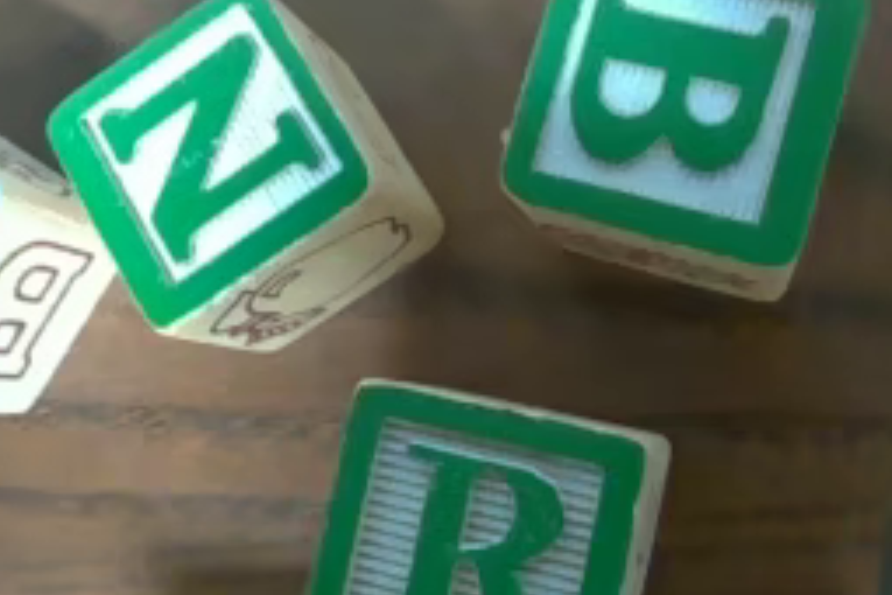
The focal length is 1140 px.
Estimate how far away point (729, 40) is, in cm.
11.0
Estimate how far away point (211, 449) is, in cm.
14.7
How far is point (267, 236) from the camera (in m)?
0.118
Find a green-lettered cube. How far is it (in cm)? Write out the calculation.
Pixel: (697, 36)
Endpoints: (532, 61), (829, 143)
Size in pixels = √((829 - 532)² + (143 - 61)²) = 308 px
Actual size ≈ 3.0 cm
Distance from the camera = focal length × actual size / size in pixels = 1140 × 3.0 / 308 = 11.1 cm
